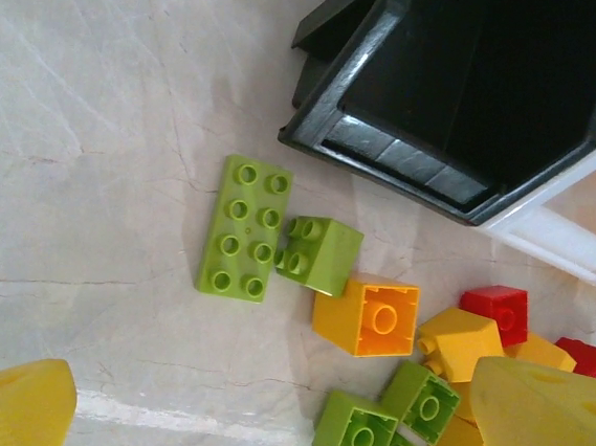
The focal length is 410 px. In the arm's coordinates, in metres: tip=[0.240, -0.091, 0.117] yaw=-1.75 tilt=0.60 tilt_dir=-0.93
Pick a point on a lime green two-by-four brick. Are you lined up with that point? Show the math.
Lime green two-by-four brick: at (244, 228)
Going straight down, the gripper lands at: (174, 295)
Offset right in the image ≈ 0.029 m
Offset up in the image ≈ 0.030 m
Image right, in the arm's axes = (cos(yaw), sin(yaw)) = (cos(-1.75), sin(-1.75)) = (-0.178, -0.984)
Image up, in the arm's axes = (-sin(yaw), cos(yaw)) = (0.984, -0.178)
Move = offset right × image right + offset up × image up = 0.029 × (-0.178, -0.984) + 0.030 × (0.984, -0.178) = (0.024, -0.034) m
New position = tip + move = (0.240, -0.091) + (0.024, -0.034) = (0.264, -0.125) m
Distance to move = √(0.024² + (-0.034)²) = 0.042 m
Lined up (within 0.02 m)? 0.042 ≥ 0.02, so no
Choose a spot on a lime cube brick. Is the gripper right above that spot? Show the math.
Lime cube brick: at (318, 255)
Going straight down, the gripper lands at: (174, 295)
Offset right in the image ≈ 0.054 m
Offset up in the image ≈ 0.018 m
Image right, in the arm's axes = (cos(yaw), sin(yaw)) = (cos(-1.75), sin(-1.75)) = (-0.178, -0.984)
Image up, in the arm's axes = (-sin(yaw), cos(yaw)) = (0.984, -0.178)
Move = offset right × image right + offset up × image up = 0.054 × (-0.178, -0.984) + 0.018 × (0.984, -0.178) = (0.008, -0.056) m
New position = tip + move = (0.240, -0.091) + (0.008, -0.056) = (0.248, -0.147) m
Distance to move = √(0.008² + (-0.056)²) = 0.057 m
Lined up (within 0.02 m)? 0.057 ≥ 0.02, so no
